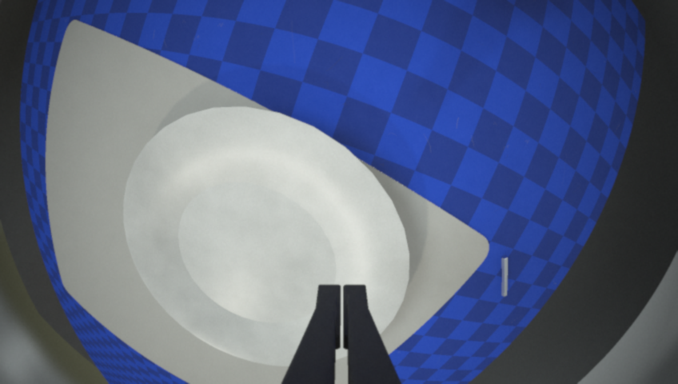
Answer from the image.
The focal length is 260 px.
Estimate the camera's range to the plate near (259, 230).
0.147m.
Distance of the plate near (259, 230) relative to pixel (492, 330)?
0.218m.
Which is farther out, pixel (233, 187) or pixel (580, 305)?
Pixel (580, 305).
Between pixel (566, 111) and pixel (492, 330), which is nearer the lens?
Pixel (566, 111).
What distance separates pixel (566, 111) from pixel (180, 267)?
0.293m.
